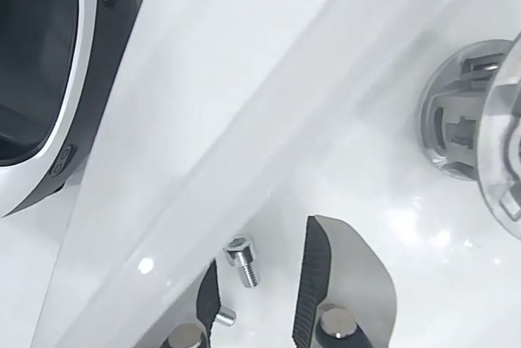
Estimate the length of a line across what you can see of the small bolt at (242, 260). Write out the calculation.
Physical size ≈ 2.3 cm
Opposite edges: (235, 237), (252, 288)
Size in pixels = sqrt((252 - 235)^2 + (288 - 237)^2) = 54 px
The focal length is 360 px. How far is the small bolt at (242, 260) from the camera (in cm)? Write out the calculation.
Depth = focal length * physical size / size in pixels = 360 * 2.3 / 54 = 15.3 cm
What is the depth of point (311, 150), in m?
0.13
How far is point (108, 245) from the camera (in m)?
0.14
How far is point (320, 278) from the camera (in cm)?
9.7
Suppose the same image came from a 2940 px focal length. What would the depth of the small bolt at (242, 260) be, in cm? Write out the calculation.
Depth = focal length * physical size / size in pixels = 2940 * 2.3 / 54 = 125.2 cm
